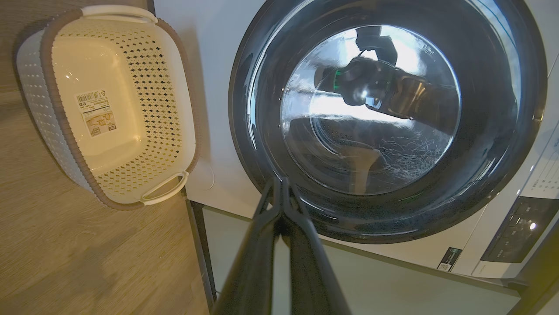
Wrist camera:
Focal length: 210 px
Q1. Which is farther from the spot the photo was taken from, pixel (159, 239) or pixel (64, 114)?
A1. pixel (159, 239)

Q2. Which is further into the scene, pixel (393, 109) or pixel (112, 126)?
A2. pixel (112, 126)

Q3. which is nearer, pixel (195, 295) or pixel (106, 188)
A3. pixel (106, 188)

